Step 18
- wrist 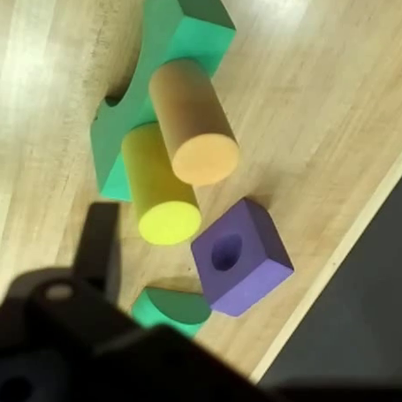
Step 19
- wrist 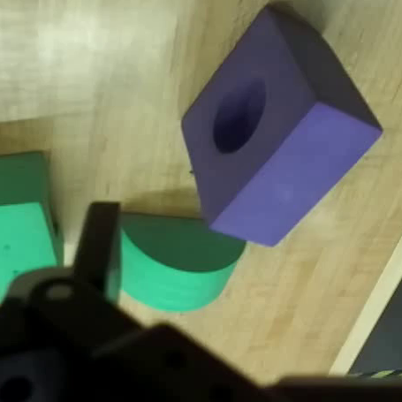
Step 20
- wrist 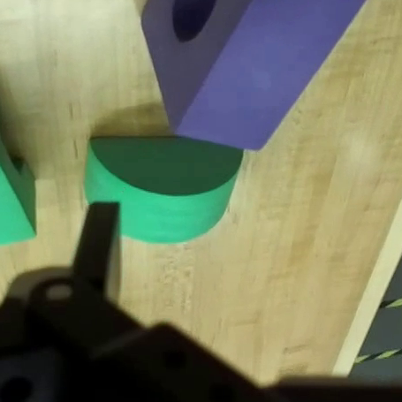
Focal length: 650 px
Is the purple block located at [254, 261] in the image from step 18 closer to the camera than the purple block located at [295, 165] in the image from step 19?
no
